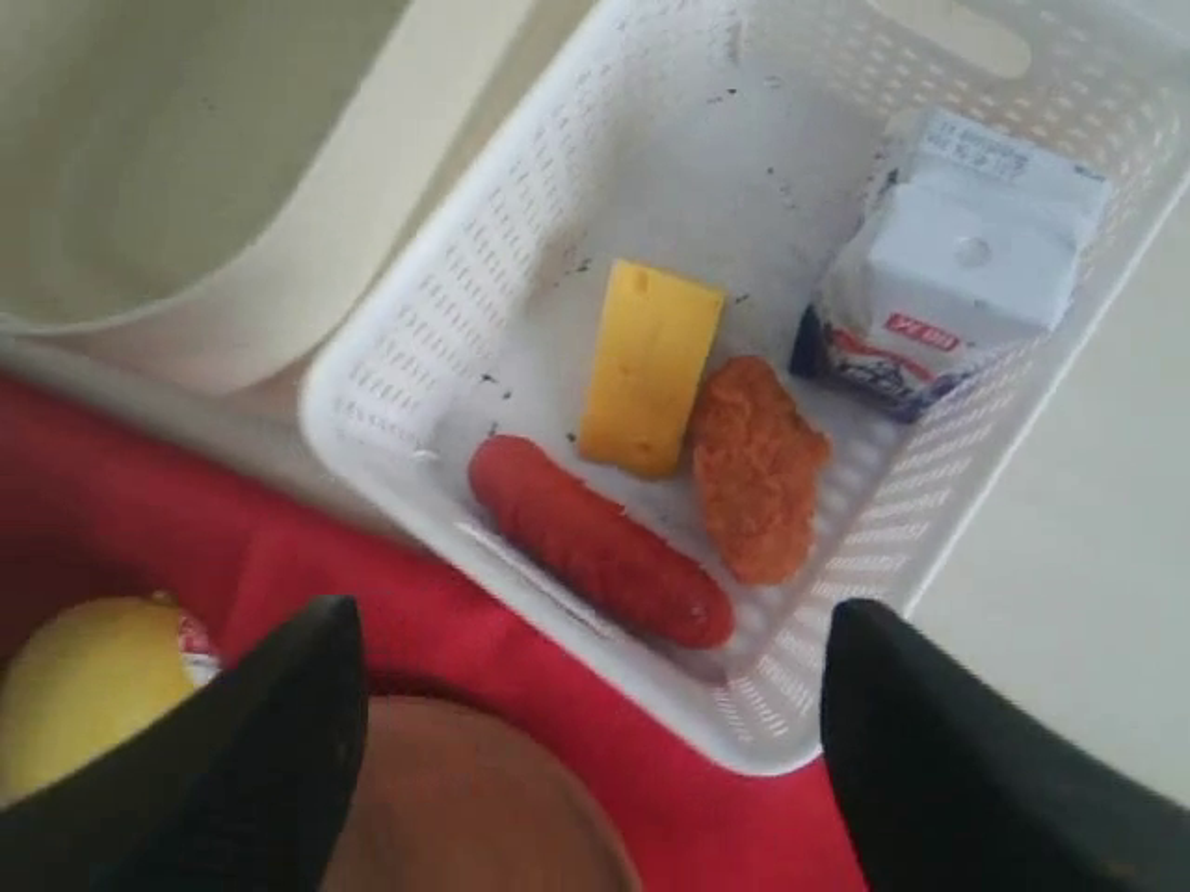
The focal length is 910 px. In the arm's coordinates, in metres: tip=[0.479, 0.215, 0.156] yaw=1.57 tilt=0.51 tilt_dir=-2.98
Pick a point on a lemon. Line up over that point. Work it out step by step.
Lemon: pixel (82, 697)
Going straight down, the gripper lands at: (631, 601)
Error right in the picture: about -0.145 m
Error up in the picture: about -0.025 m
Picture right, in the arm's axes = (cos(yaw), sin(yaw)) = (cos(1.57), sin(1.57)) = (0.001, 1.000)
Picture up, in the arm's axes = (-sin(yaw), cos(yaw)) = (-1.000, 0.001)
Move = error right * picture right + error up * picture up = -0.145 * (0.001, 1.000) + (-0.025) * (-1.000, 0.001) = (0.025, -0.145) m
Goal = tip + move = (0.479, 0.215) + (0.025, -0.145) = (0.504, 0.070) m
Distance to move = sqrt(0.025^2 + (-0.145)^2) = 0.147 m
Already lined up (within 0.02 m)? 0.147 >= 0.02, so no
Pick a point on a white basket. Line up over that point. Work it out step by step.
White basket: pixel (402, 370)
Going straight down, the gripper lands at: (631, 601)
Error right in the picture: about -0.064 m
Error up in the picture: about 0.064 m
Picture right, in the arm's axes = (cos(yaw), sin(yaw)) = (cos(1.57), sin(1.57)) = (0.001, 1.000)
Picture up, in the arm's axes = (-sin(yaw), cos(yaw)) = (-1.000, 0.001)
Move = error right * picture right + error up * picture up = -0.064 * (0.001, 1.000) + 0.064 * (-1.000, 0.001) = (-0.064, -0.064) m
Goal = tip + move = (0.479, 0.215) + (-0.064, -0.064) = (0.415, 0.151) m
Distance to move = sqrt((-0.064)^2 + (-0.064)^2) = 0.091 m
Already lined up (within 0.02 m)? 0.091 >= 0.02, so no
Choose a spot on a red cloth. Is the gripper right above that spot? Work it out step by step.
Red cloth: pixel (205, 539)
Going straight down, the gripper lands at: (631, 601)
Error right in the picture: about -0.137 m
Error up in the picture: about 0.017 m
Picture right, in the arm's axes = (cos(yaw), sin(yaw)) = (cos(1.57), sin(1.57)) = (0.001, 1.000)
Picture up, in the arm's axes = (-sin(yaw), cos(yaw)) = (-1.000, 0.001)
Move = error right * picture right + error up * picture up = -0.137 * (0.001, 1.000) + 0.017 * (-1.000, 0.001) = (-0.017, -0.137) m
Goal = tip + move = (0.479, 0.215) + (-0.017, -0.137) = (0.462, 0.078) m
Distance to move = sqrt((-0.017)^2 + (-0.137)^2) = 0.138 m
Lined up (within 0.02 m)? 0.138 >= 0.02, so no
